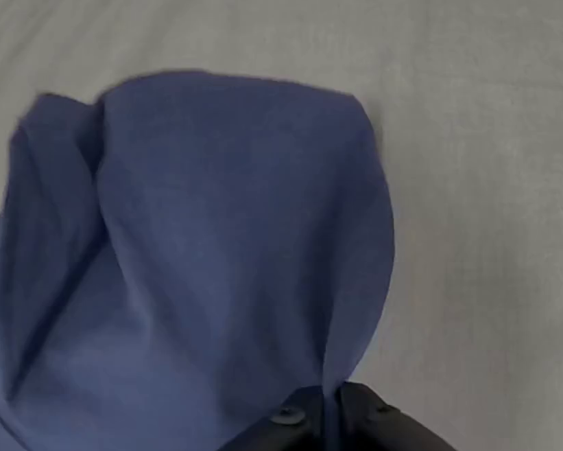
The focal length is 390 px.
how much behind point (467, 152) is point (29, 33)
[millimetres] A rough figure will do. Format: JSON -> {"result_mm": 92}
Which is the more faraway one, point (483, 432) or point (112, 232)? Format: JSON -> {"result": "point (112, 232)"}
Any idea how far point (77, 3) is from point (483, 432) in millimetres? A rough figure will do. Format: JSON -> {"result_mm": 350}
How far away does point (171, 388) sit from the point where this was shot in millimetres? A rough figure will do. Format: JSON -> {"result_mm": 126}
Find the distance between point (70, 319) and point (467, 152). [millimetres] A rough figure will do. Format: JSON -> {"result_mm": 175}
i need the depth for point (70, 319)
[millimetres] A rough figure will do. Format: JSON -> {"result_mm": 143}
How far away does point (77, 3) sit from the point where this was shot in millimetres? A rough figure will do. Format: JSON -> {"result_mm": 242}
